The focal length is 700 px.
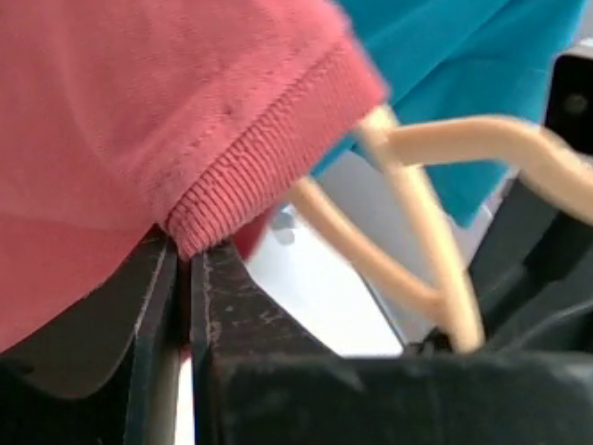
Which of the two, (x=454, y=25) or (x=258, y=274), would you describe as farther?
(x=258, y=274)

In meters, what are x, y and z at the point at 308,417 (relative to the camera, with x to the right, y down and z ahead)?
(0.000, 0.009, 0.033)

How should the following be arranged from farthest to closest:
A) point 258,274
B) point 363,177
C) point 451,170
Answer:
point 363,177 > point 258,274 > point 451,170

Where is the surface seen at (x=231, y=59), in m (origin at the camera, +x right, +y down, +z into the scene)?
(-0.012, -0.029, 0.123)

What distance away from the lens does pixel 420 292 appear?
19.7 cm

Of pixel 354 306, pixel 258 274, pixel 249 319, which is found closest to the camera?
pixel 249 319

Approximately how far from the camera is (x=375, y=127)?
0.152m

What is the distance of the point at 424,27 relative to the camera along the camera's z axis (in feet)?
1.833

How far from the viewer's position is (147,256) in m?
0.118

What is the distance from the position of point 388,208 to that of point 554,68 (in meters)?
0.561

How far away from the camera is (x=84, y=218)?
0.138m

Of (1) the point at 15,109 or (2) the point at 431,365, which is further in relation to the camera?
(1) the point at 15,109

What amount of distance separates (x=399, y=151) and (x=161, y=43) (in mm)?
56

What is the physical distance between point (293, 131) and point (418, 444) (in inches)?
3.83

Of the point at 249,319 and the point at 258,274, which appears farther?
the point at 258,274

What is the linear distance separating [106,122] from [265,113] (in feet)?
0.096

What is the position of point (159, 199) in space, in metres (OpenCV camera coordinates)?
(-0.024, -0.004, 0.121)

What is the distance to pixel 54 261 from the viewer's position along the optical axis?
142 millimetres

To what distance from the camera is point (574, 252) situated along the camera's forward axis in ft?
0.820

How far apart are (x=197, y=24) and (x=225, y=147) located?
0.024 metres

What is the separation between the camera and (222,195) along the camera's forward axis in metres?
0.121

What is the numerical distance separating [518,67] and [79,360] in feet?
1.724

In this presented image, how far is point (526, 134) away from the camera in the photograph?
139 mm
